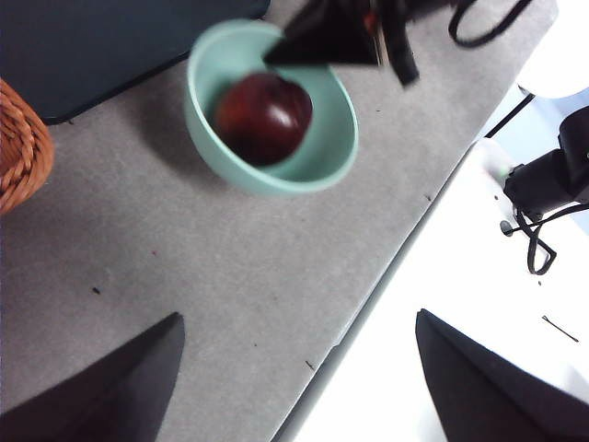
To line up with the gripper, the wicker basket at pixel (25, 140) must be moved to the right in this image.
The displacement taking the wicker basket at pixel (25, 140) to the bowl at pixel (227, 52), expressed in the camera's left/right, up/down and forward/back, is 9.3 cm to the right, 7.8 cm up and 8.0 cm forward.
